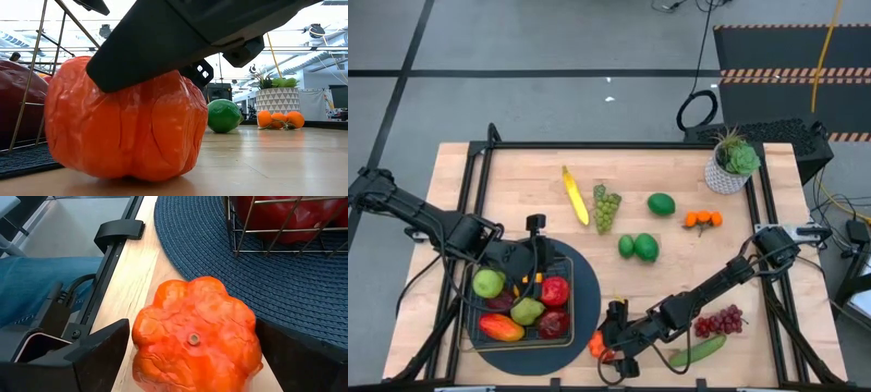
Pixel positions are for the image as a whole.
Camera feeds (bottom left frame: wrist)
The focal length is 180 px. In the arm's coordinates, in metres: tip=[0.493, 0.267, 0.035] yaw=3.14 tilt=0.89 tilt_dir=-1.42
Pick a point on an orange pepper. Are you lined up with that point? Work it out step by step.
Orange pepper: pixel (196, 340)
Where the gripper would land if lowered vertically: (191, 324)
Offset right in the picture ≈ 0.004 m
Offset up in the picture ≈ -0.015 m
Picture right, in the arm's axes = (cos(yaw), sin(yaw)) = (cos(3.14), sin(3.14)) = (-1.000, 0.002)
Picture up, in the arm's axes = (-sin(yaw), cos(yaw)) = (-0.002, -1.000)
Move = offset right × picture right + offset up × picture up = 0.004 × (-1.000, 0.002) + (-0.015) × (-0.002, -1.000) = (-0.004, 0.015) m
Target = tip + move = (0.493, 0.267) + (-0.004, 0.015) = (0.489, 0.282) m
Length of the move = √((-0.004)² + 0.015²) = 0.016 m
Lined up (within 0.02 m)? 0.016 < 0.02, so yes
